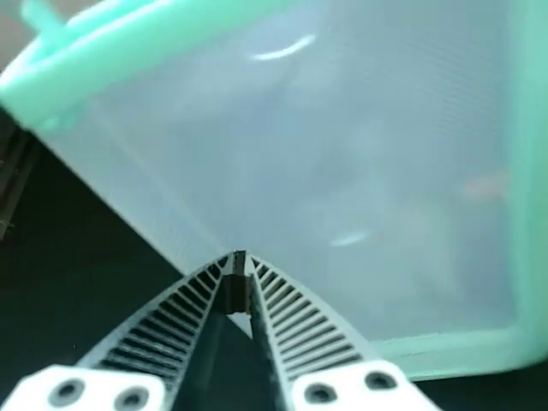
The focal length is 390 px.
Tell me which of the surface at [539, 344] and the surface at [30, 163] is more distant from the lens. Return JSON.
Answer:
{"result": "surface at [30, 163]"}
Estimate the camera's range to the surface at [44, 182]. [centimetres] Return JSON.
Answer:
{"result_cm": 51.2}
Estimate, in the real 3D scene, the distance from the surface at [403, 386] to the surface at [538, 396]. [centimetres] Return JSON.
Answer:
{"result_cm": 15.6}
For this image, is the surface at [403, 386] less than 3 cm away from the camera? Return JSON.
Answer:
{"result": false}
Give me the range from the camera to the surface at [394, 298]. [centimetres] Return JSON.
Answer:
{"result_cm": 20.9}
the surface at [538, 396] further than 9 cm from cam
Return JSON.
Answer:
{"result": true}
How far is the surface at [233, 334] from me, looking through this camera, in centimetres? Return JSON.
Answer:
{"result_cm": 27.4}
